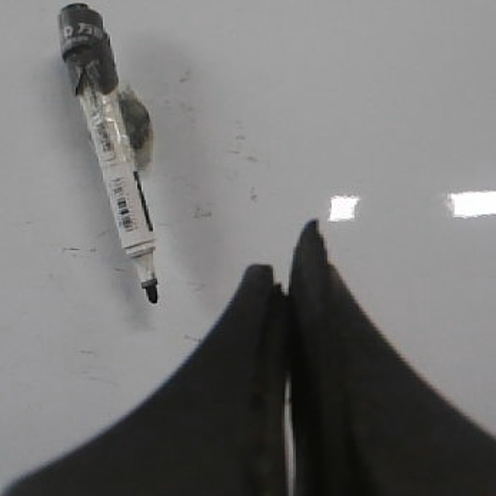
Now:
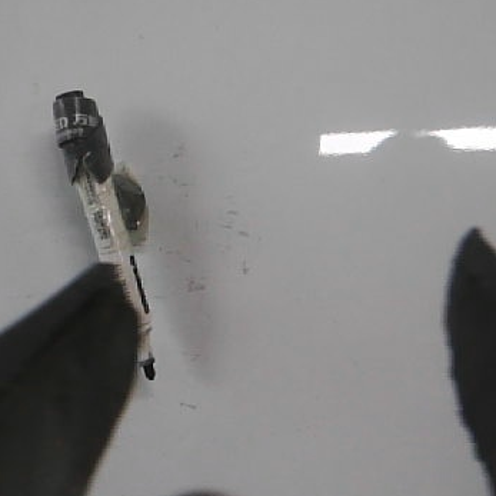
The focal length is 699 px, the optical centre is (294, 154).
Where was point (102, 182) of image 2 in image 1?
[106, 93]
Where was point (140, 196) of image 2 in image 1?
[146, 117]
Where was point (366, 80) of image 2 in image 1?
[379, 5]
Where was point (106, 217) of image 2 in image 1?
[109, 130]
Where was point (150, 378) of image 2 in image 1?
[153, 301]
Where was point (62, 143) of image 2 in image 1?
[66, 54]
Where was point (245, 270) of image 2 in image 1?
[253, 197]
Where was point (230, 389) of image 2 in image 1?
hidden
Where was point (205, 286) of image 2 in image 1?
[211, 213]
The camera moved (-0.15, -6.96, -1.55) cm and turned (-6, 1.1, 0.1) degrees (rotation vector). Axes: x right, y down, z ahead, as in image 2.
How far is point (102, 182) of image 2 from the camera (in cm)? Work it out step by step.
In image 1: (106, 93)
Lens distortion: small
Corrected for the turn = (106, 93) rotated by (6, -1.1, -0.1) degrees = (88, 18)
Shift in y = 18 - 182 = -164 px
Pixels from centre = 18 - 154 = -136 px
Depth = (focal length * move down - pixels from centre * move ahead) / shift = (699 * (-6.96) - (-136) * (-1.55)) / (-164) = (-4865.04 - 210.8) / (-164) = -5075.84 / (-164) = 31.0 cm
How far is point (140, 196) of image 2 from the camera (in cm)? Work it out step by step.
In image 1: (146, 117)
Lens distortion: small
Corrected for the turn = (146, 117) rotated by (6, -1.1, -0.1) degrees = (130, 43)
Shift in y = 43 - 196 = -153 px
Pixels from centre = 43 - 154 = -111 px
Depth = (focal length * move down - pixels from centre * move ahead) / shift = (699 * (-6.96) - (-111) * (-1.55)) / (-153) = (-4865.04 - 172.05) / (-153) = -5037.09 / (-153) = 32.9 cm
